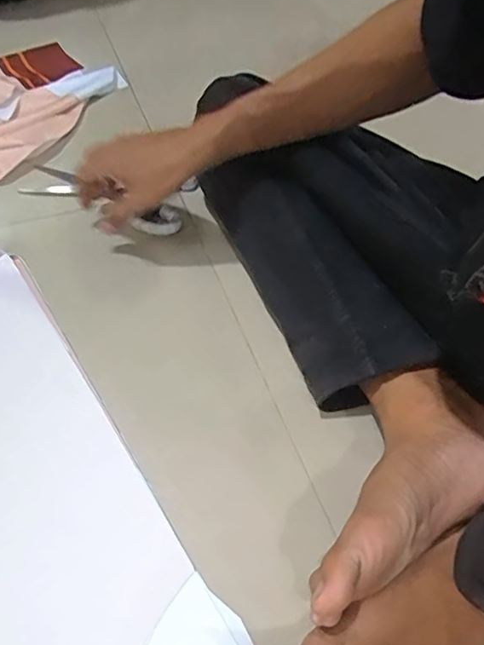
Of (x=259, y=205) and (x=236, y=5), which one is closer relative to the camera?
(x=259, y=205)

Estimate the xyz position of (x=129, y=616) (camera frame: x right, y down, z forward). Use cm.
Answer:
(-9.3, 24.2, 39.6)

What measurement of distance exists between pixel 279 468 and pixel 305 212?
0.24 meters

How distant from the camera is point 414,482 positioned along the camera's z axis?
1.194 feet

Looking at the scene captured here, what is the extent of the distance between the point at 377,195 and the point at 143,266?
238 millimetres

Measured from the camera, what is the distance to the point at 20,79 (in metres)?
0.75

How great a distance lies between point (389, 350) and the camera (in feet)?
1.44

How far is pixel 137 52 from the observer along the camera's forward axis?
0.96m

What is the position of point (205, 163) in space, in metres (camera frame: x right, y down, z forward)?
(-0.033, -0.137, 0.490)

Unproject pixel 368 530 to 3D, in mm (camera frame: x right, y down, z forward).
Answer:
(83, 137, 331)

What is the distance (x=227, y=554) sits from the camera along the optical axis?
39.4 centimetres

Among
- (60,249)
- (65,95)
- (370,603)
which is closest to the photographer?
(370,603)

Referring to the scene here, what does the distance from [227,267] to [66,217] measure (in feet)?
0.62

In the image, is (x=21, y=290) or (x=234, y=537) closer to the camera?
(x=234, y=537)

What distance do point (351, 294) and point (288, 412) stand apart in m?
0.12

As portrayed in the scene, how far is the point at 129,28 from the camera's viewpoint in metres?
0.94

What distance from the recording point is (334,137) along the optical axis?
49.4 centimetres

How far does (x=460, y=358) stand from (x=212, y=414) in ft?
0.73

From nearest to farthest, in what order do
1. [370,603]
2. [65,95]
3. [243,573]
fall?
[370,603]
[243,573]
[65,95]

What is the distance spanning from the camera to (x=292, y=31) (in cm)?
122.7

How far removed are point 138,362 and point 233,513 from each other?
169mm

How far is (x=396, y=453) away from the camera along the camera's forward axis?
0.40 meters

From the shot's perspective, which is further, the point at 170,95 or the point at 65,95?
the point at 170,95
